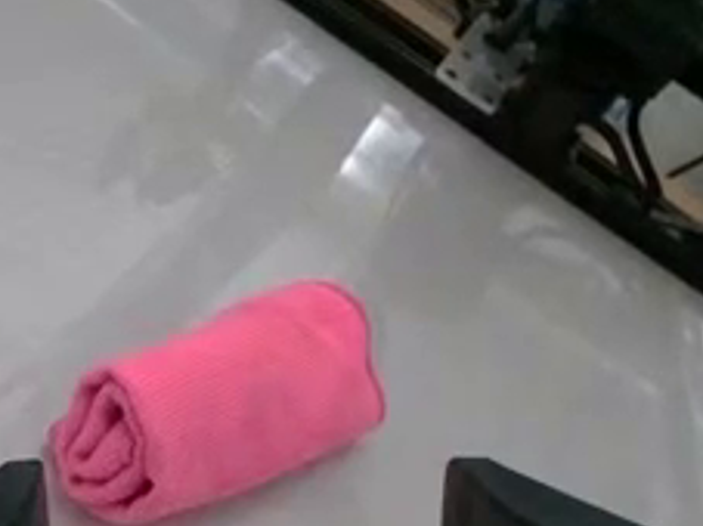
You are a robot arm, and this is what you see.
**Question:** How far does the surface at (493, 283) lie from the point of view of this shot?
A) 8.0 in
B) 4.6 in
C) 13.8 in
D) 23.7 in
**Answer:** D) 23.7 in

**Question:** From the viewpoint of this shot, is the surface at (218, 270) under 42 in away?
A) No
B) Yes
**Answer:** B) Yes

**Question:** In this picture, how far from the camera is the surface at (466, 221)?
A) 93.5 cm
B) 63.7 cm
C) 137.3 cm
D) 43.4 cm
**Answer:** B) 63.7 cm

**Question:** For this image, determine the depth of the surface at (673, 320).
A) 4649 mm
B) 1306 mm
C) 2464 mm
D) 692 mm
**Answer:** D) 692 mm

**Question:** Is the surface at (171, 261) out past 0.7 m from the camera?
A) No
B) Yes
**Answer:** A) No

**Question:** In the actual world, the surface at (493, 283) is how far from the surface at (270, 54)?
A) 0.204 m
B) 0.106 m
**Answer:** A) 0.204 m

